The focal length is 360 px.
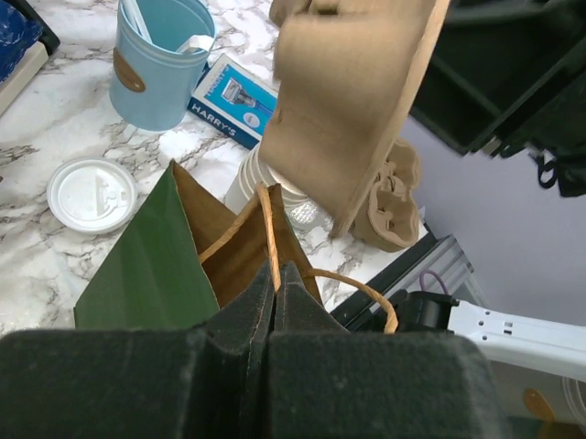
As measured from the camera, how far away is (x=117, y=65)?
1.398ft

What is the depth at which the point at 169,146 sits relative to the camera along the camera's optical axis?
51.6cm

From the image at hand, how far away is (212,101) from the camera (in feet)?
1.774

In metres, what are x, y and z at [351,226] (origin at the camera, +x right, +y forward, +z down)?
(0.097, 0.628, 0.004)

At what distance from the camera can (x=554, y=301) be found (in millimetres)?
656

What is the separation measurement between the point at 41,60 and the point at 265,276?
49.9 cm

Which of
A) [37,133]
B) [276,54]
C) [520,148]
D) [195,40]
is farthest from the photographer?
[37,133]

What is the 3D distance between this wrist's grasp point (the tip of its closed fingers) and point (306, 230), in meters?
0.434

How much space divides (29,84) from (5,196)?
15.5 cm

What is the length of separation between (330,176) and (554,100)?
11.1 centimetres

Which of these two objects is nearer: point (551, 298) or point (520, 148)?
point (520, 148)

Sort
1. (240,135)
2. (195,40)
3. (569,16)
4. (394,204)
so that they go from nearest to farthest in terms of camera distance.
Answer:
(569,16) → (195,40) → (240,135) → (394,204)

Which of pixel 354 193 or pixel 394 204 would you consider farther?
pixel 394 204

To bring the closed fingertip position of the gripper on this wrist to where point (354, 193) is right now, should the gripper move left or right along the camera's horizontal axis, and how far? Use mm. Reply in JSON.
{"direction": "right", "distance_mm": 27}

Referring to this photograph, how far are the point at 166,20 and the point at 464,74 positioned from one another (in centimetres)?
42.7

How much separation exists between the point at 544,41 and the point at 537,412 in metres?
0.662

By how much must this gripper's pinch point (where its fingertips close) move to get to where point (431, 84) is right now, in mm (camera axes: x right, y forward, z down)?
(69, 13, -82)

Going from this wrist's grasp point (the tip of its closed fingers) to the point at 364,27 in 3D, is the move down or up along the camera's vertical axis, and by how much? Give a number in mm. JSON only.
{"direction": "up", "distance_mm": 75}

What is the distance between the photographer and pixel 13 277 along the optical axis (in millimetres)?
378

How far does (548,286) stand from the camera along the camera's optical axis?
65.4cm

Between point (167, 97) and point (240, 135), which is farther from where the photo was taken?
point (240, 135)

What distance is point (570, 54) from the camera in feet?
0.461

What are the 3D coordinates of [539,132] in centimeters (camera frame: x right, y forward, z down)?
(11.7, 16.9, -4.4)

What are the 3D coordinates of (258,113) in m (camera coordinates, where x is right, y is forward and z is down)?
(-0.060, 0.580, -0.178)

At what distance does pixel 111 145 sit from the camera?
475 mm

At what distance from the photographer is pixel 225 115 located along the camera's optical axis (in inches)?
21.38

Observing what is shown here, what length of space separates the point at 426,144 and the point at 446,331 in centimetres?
39.9
